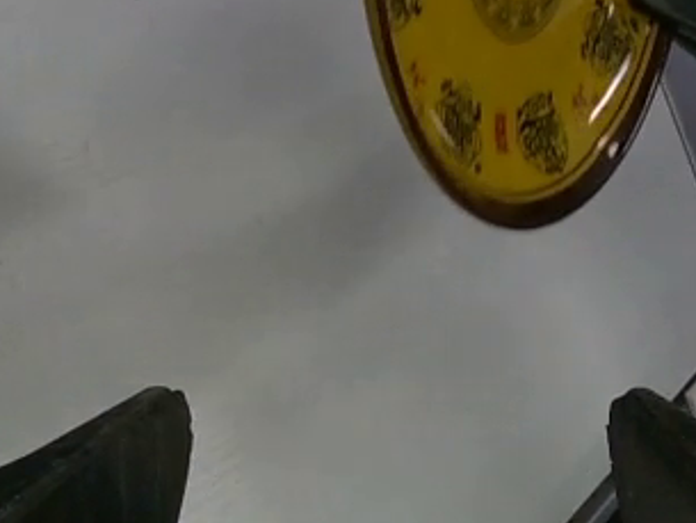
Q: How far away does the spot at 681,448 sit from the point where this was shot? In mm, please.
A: 107 millimeters
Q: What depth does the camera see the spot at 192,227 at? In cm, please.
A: 38.2 centimeters
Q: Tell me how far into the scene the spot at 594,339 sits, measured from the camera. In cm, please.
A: 54.3 centimeters
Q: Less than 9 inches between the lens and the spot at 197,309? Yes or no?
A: no
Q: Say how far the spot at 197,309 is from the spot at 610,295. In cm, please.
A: 29.7 centimeters
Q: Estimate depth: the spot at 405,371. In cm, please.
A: 44.1 centimeters
